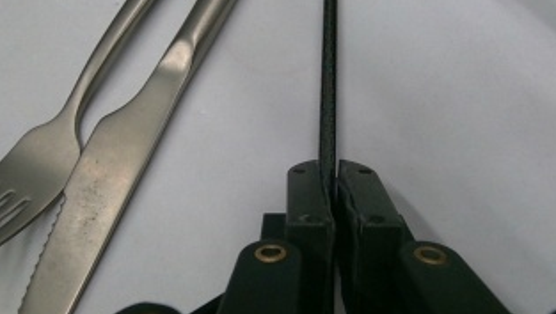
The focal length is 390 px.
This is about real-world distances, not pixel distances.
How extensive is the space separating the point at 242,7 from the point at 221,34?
0.013 metres

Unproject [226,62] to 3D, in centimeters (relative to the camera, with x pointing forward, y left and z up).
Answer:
(12.9, 1.7, 3.1)

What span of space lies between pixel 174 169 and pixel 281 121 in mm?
36

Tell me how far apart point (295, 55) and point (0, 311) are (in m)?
0.114

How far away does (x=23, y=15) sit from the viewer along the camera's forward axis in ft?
0.465

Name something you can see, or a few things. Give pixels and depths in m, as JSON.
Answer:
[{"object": "black chopstick", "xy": [325, 57], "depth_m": 0.126}, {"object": "steel fork", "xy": [38, 153], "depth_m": 0.121}, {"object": "steel knife", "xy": [114, 153], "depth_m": 0.118}, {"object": "white desk", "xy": [519, 100], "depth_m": 0.117}]

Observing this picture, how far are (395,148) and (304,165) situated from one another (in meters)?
0.030

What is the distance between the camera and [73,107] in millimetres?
126

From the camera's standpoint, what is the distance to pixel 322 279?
73 mm

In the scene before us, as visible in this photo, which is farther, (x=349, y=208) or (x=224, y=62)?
(x=224, y=62)

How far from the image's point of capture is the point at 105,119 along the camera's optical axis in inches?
4.80

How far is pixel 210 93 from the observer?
0.126 metres

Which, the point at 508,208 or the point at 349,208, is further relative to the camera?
the point at 508,208

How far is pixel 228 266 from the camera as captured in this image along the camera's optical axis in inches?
4.23

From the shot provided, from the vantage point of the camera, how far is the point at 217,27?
0.132 meters

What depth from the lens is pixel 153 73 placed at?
4.96 inches

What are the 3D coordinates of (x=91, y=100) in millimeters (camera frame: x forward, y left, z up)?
(128, 61, 19)
